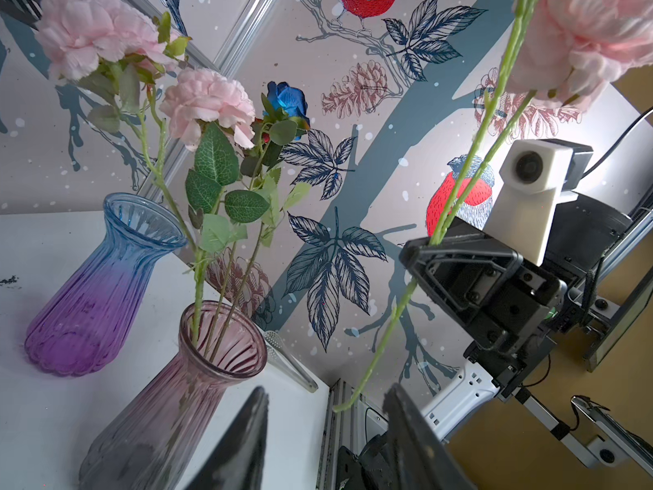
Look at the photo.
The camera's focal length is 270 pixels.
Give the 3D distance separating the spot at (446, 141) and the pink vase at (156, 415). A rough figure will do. ~706 mm
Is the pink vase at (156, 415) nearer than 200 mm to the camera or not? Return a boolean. false
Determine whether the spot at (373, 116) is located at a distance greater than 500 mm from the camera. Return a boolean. true
